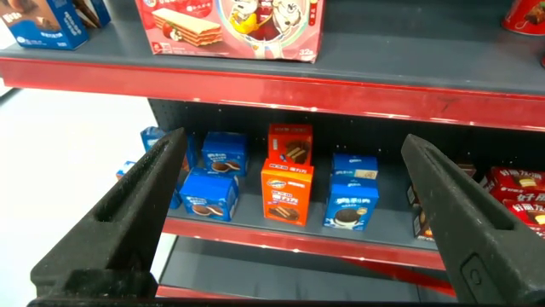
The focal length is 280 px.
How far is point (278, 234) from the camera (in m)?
0.68
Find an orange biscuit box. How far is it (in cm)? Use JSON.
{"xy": [288, 186], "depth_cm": 58.3}
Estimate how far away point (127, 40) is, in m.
0.41
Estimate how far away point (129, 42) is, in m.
0.41
